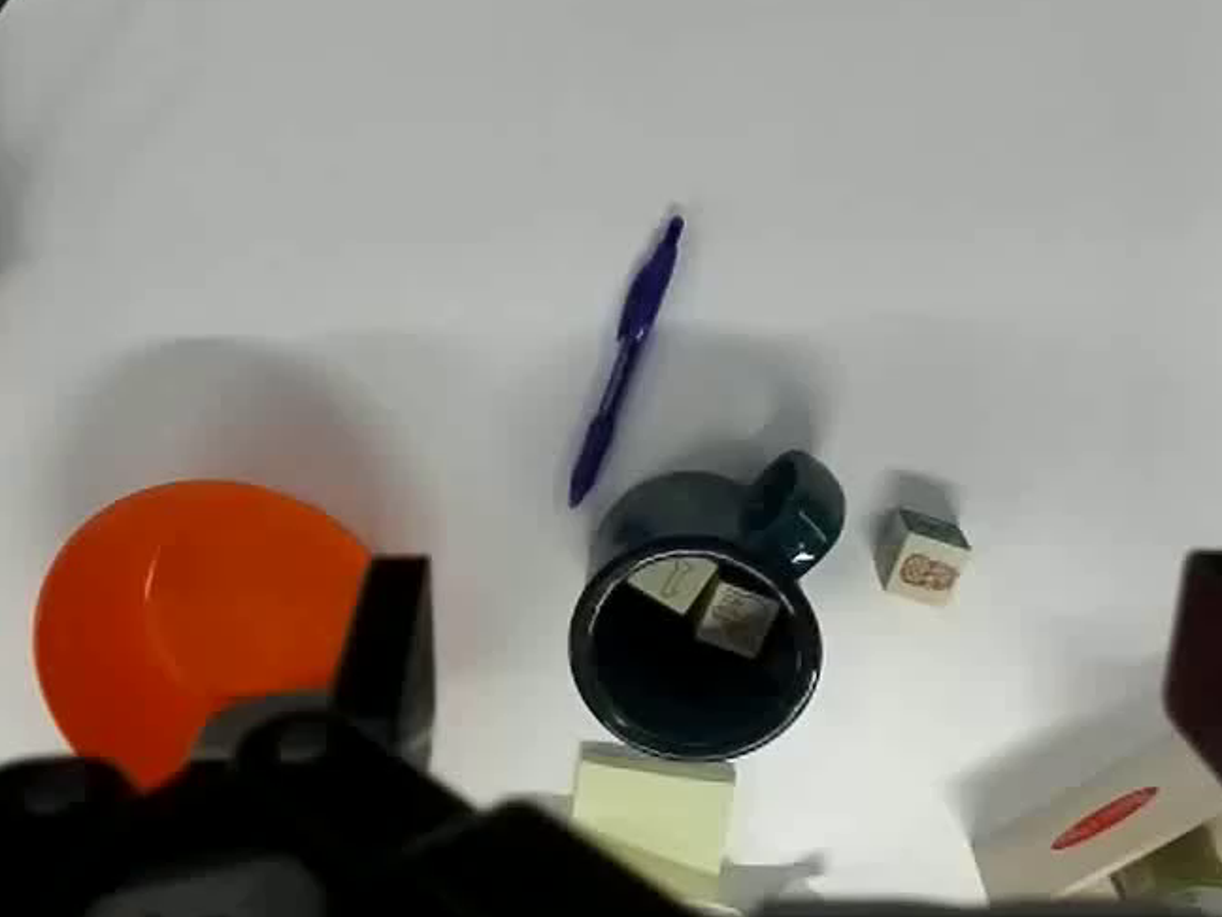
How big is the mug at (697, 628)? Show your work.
True size ≈ 12.5 cm
Edge pixels: (677, 757), (722, 476)
Apparent size = √((722 - 677)² + (757 - 476)²) = 285 px
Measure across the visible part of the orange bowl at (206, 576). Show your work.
True size ≈ 15.6 cm
Edge pixels: (46, 696), (340, 526)
Apparent size = √((340 - 46)² + (696 - 526)²) = 340 px
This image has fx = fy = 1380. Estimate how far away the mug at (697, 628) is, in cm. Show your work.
Depth = focal length · true size / apparent size = 1380 · 12.5 / 285 = 60.5 cm
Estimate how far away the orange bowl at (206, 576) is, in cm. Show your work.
Depth = focal length · true size / apparent size = 1380 · 15.6 / 340 = 63.3 cm
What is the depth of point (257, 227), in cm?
61.9
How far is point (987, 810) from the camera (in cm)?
68.2
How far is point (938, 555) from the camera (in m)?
0.609
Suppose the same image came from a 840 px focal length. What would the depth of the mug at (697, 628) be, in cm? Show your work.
Depth = focal length · true size / apparent size = 840 · 12.5 / 285 = 36.8 cm
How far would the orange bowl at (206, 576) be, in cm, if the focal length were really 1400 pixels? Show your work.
Depth = focal length · true size / apparent size = 1400 · 15.6 / 340 = 64.2 cm
